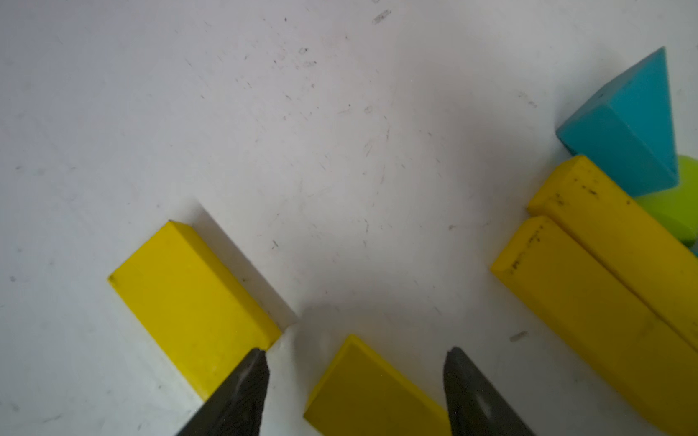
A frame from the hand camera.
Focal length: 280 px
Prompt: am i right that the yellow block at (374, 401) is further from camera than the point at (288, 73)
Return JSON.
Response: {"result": false}

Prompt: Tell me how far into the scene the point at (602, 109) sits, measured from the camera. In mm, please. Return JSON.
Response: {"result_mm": 111}

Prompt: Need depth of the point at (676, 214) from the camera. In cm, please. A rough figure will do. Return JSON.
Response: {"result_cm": 12}

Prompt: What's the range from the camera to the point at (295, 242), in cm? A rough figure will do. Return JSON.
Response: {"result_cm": 12}

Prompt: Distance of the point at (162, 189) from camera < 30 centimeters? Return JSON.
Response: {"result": true}

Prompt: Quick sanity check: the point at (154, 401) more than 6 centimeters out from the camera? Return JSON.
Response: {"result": true}

